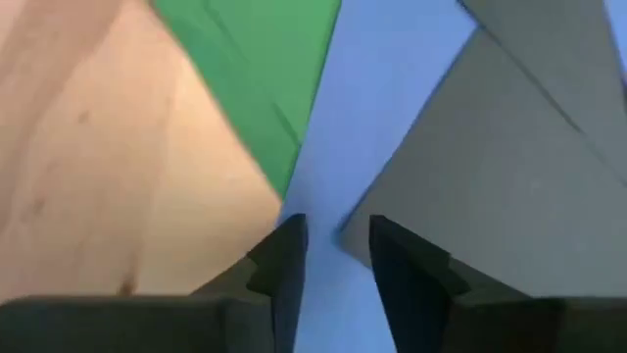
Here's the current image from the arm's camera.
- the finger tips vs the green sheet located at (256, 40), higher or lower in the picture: lower
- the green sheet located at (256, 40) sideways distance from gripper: 1.1 in to the left
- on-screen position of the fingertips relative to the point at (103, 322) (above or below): above
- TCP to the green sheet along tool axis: 0.3 in
